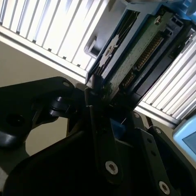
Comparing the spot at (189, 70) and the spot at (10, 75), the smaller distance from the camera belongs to the spot at (189, 70).
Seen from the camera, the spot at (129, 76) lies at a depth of 11.7 centimeters.
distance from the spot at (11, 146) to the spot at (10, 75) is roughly 143.8 centimeters
